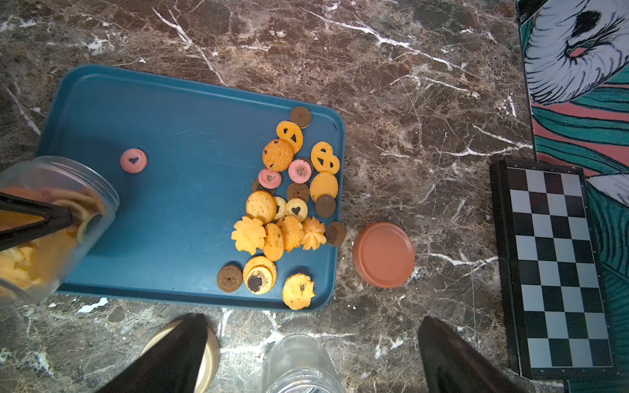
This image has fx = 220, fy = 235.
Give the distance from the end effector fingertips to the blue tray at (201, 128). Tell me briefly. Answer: My estimate: 11.8 inches.
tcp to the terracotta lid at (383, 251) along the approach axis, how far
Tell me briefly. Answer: Looks like 6.9 inches.
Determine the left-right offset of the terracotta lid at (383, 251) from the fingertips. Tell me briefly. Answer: Looks like 3.7 inches right.
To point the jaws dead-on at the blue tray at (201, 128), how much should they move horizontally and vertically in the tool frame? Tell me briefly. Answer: Go 6.1 inches left and 1.4 inches up.
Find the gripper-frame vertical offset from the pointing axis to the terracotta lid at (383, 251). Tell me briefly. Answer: You'd move 3.9 inches down.
